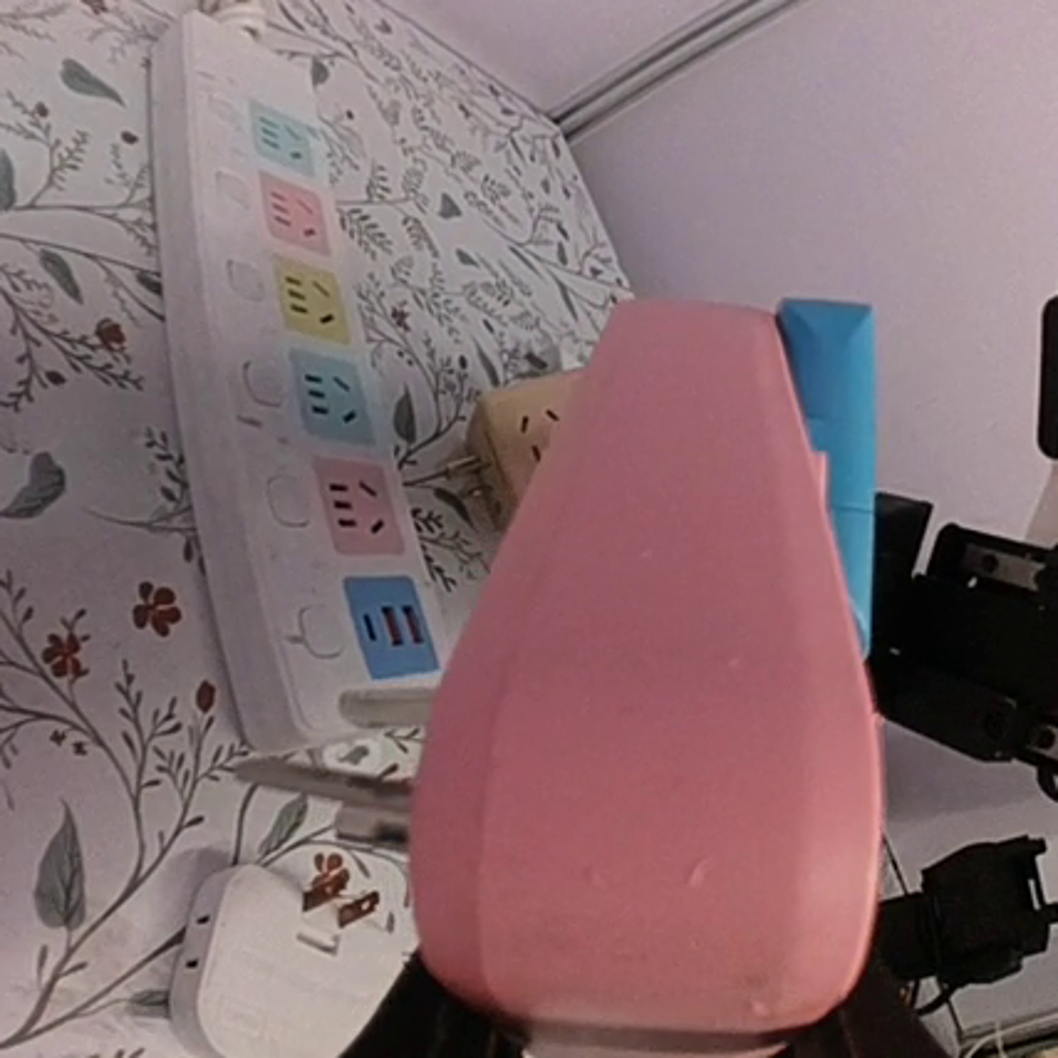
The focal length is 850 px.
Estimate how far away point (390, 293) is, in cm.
40.0
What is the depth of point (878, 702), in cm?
25.1
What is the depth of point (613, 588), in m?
0.072
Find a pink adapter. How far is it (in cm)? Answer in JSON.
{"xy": [645, 799], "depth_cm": 5.8}
